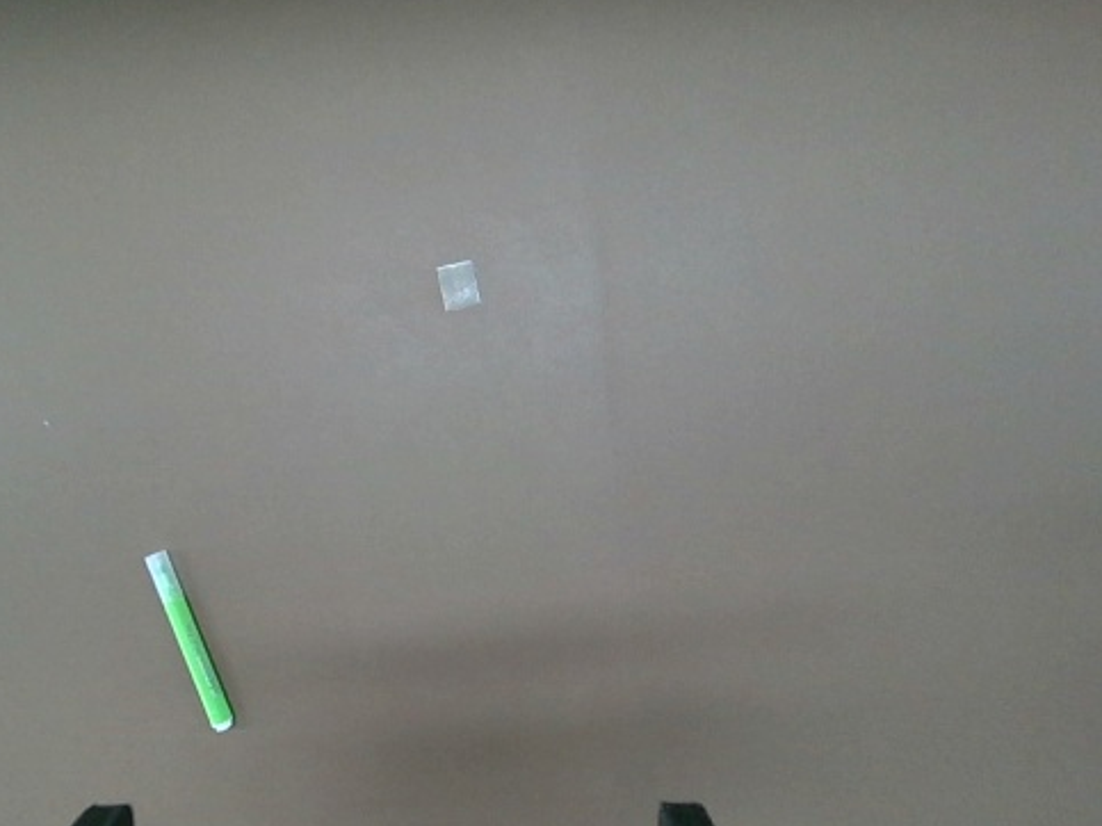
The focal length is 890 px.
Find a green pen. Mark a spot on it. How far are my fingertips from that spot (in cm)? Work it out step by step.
Where the fingertips would meet: pixel (398, 823), depth: about 16.4 cm
Green pen: pixel (165, 580), depth: about 61.3 cm
Forward = object depth - fingertip depth = 61.3 - 16.4 = 44.9 cm
Right of the fingertips: about -19.0 cm
Down from the fingertips: about 0.1 cm
Distance = sqrt(forward^2 + right^2 + down^2) = sqrt(44.9^2 + (-19.0)^2 + 0.1^2) = 48.8 cm
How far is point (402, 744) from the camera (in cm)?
61.4
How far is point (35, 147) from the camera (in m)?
0.602
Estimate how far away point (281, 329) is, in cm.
59.8
